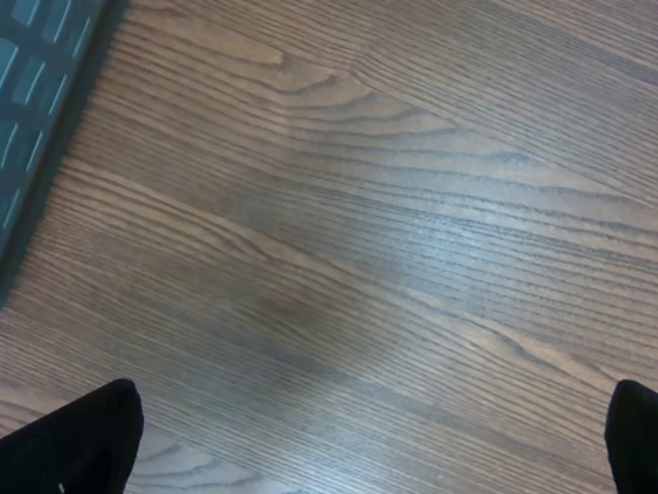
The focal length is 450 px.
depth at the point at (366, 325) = 315 mm.
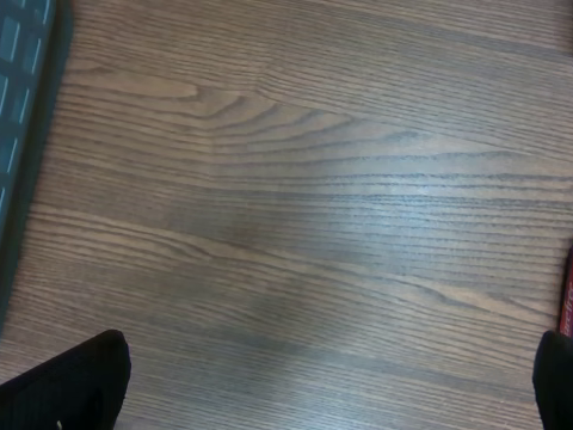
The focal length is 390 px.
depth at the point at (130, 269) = 333 mm.
